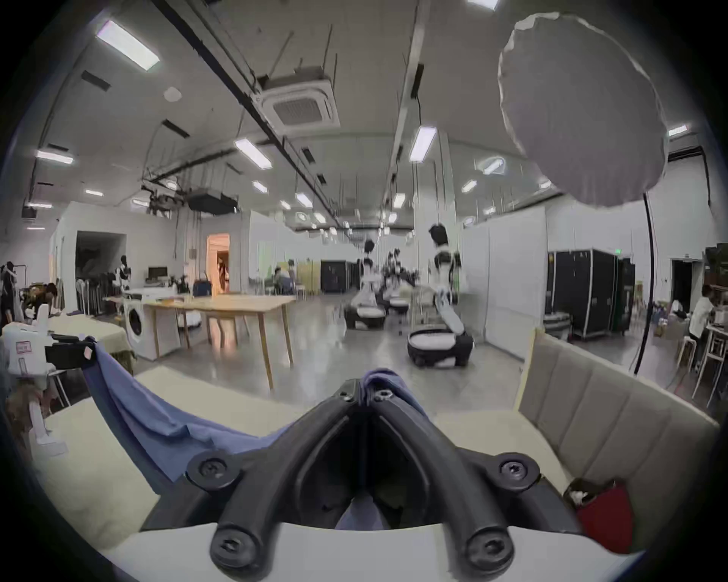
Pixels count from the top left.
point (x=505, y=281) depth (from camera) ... 91.0 in
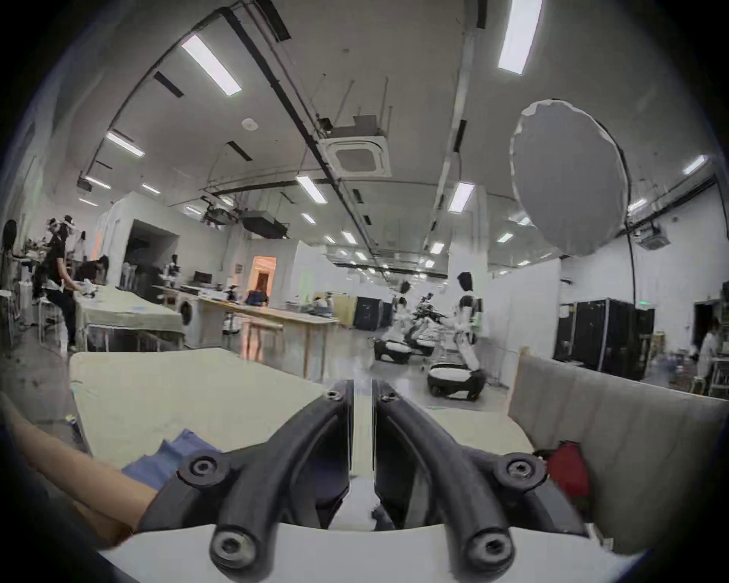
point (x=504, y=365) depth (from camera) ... 103.3 in
